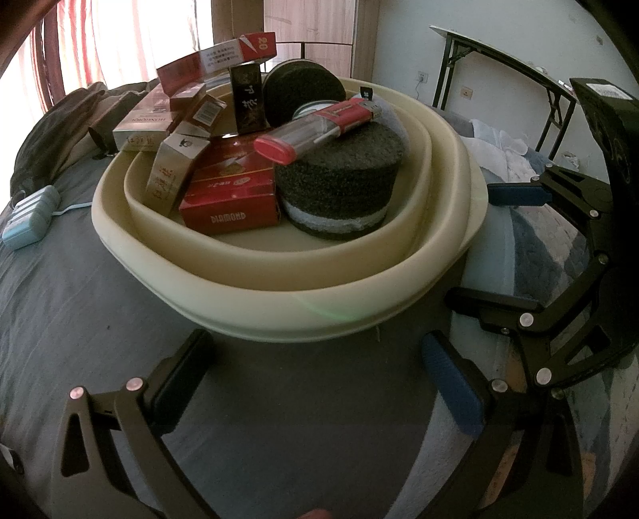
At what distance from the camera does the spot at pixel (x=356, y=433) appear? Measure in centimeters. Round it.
10 cm
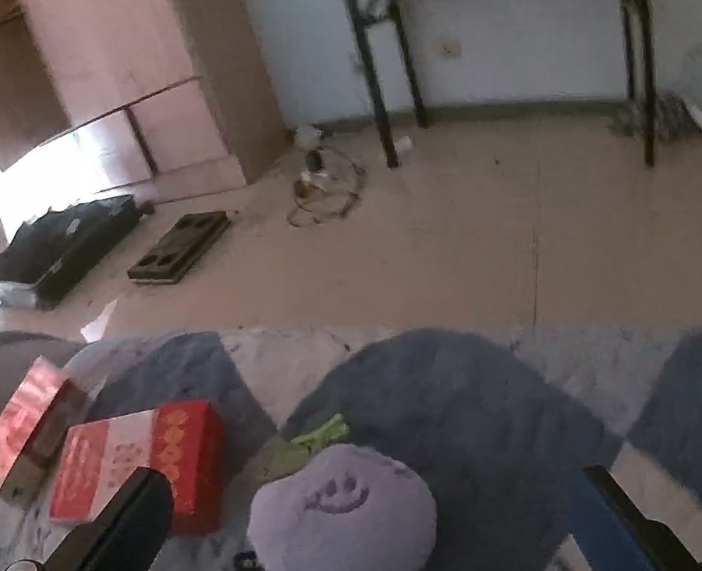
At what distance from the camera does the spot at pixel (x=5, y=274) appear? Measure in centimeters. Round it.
137 cm
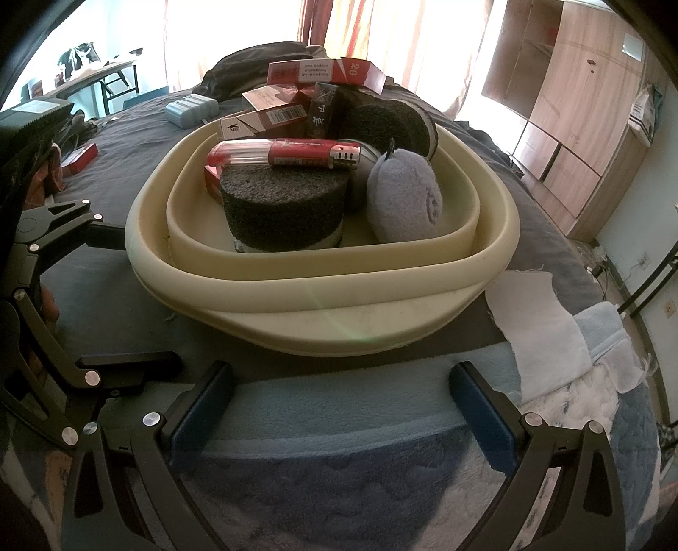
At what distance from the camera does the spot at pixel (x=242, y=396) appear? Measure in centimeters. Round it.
11 cm
